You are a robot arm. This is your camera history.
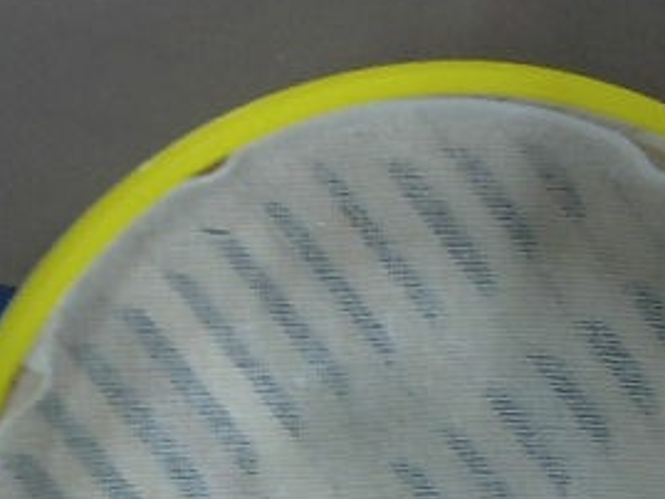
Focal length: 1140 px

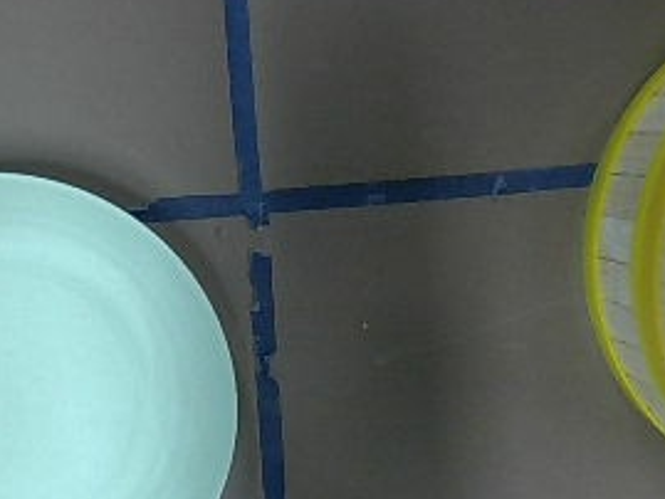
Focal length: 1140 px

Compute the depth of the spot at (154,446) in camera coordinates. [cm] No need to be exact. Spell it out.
Forty-nine centimetres
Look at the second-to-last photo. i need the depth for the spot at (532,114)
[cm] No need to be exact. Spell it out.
Twenty-four centimetres
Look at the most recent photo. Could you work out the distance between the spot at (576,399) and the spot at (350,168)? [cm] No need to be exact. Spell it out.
Fifteen centimetres
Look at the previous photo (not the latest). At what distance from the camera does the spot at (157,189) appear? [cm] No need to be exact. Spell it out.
Twenty-three centimetres
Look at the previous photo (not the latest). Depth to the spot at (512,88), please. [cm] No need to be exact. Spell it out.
Twenty-four centimetres
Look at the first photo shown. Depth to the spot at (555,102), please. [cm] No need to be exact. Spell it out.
Twenty-four centimetres
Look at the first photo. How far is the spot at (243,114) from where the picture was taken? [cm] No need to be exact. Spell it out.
Twenty-three centimetres
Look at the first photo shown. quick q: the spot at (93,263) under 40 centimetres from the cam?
Yep
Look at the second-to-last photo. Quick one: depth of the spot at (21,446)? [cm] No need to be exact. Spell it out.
Twenty-three centimetres
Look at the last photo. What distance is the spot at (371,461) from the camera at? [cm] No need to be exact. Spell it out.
Fifty-one centimetres
